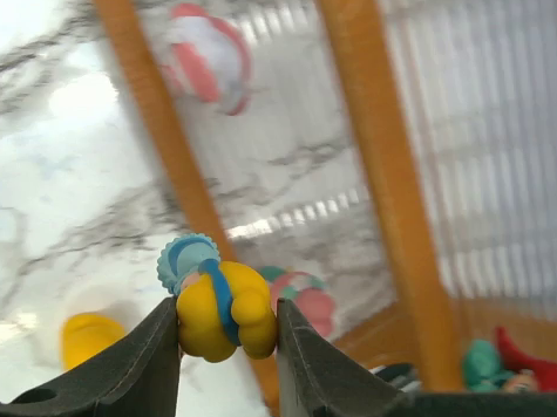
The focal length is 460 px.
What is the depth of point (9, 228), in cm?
26.5
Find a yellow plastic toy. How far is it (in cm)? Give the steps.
Position in the image: (88, 334)
Opposite edges: (62, 349), (110, 318)
Size in the image = √((110 - 62)² + (349 - 318)²) = 57 px
Real size ≈ 3.3 cm
Depth = focal length × real size / size in the image = 460 × 3.3 / 57 = 26.6 cm
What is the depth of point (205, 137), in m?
0.302
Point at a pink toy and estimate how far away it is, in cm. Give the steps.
Position in the image: (208, 66)
Opposite edges: (202, 100), (216, 18)
Size in the image = √((216 - 202)² + (100 - 18)²) = 83 px
Real size ≈ 3.9 cm
Depth = focal length × real size / size in the image = 460 × 3.9 / 83 = 21.6 cm
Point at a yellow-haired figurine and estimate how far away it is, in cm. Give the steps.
Position in the image: (224, 310)
Opposite edges: (177, 312), (266, 283)
Size in the image = √((266 - 177)² + (312 - 283)²) = 94 px
Real size ≈ 2.8 cm
Depth = focal length × real size / size in the image = 460 × 2.8 / 94 = 13.7 cm
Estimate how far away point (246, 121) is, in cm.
31.1
